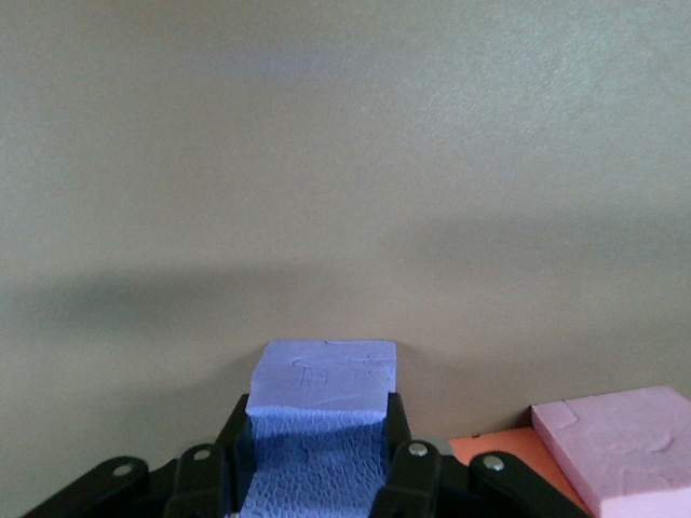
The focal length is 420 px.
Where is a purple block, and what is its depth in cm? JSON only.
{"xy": [306, 375], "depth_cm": 15.7}
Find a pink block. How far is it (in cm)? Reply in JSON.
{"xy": [620, 445], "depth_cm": 16.2}
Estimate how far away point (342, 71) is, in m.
0.17
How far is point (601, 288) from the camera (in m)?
0.18
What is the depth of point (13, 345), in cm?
20.0
